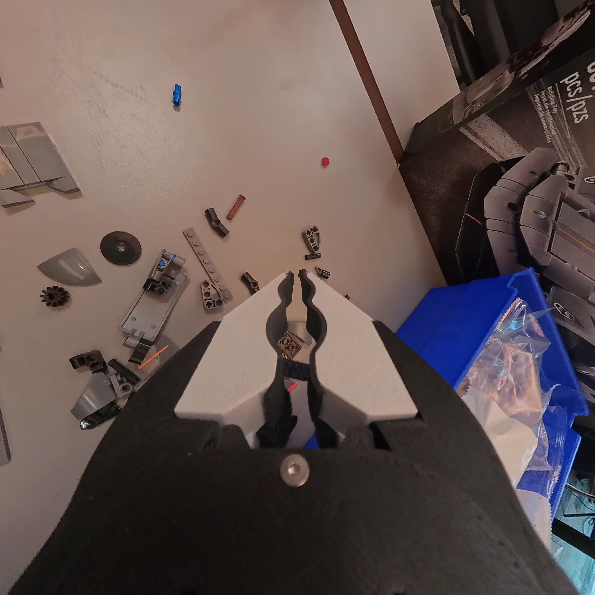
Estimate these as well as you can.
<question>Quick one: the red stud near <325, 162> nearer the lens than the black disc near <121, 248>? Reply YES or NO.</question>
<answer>NO.</answer>
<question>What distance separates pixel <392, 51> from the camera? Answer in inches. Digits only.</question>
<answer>11.7</answer>
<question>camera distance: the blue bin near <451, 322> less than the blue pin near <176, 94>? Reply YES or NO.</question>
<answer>NO.</answer>
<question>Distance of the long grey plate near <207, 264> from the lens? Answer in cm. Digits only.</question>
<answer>20.2</answer>
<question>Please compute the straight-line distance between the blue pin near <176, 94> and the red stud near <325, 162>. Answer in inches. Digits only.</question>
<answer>5.4</answer>
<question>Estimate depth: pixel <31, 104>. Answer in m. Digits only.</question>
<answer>0.159</answer>
